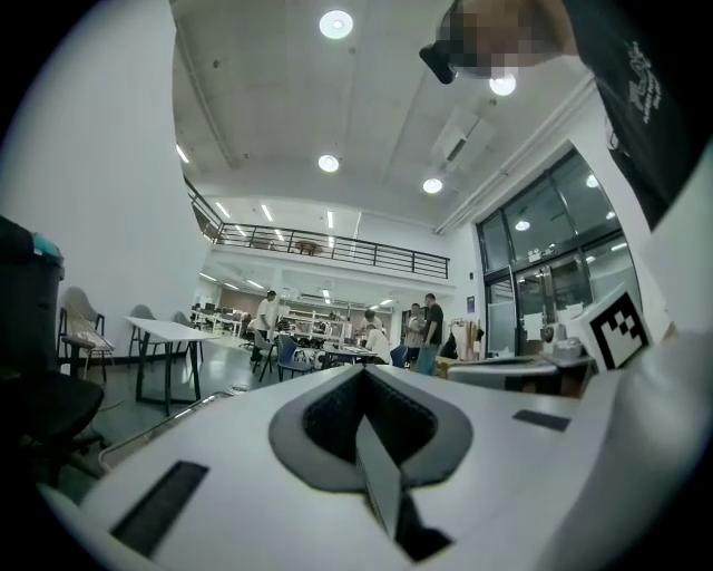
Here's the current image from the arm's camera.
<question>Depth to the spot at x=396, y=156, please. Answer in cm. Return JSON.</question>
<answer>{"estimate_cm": 423.4}</answer>
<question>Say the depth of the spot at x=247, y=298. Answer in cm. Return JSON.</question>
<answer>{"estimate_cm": 656.6}</answer>
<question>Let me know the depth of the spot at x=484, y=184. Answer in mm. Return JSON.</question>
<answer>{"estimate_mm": 3318}</answer>
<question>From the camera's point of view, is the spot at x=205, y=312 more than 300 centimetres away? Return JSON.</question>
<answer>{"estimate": true}</answer>
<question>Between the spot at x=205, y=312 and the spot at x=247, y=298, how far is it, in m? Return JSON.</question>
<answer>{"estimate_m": 1.943}</answer>
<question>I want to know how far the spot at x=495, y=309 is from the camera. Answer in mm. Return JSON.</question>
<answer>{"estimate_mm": 3630}</answer>
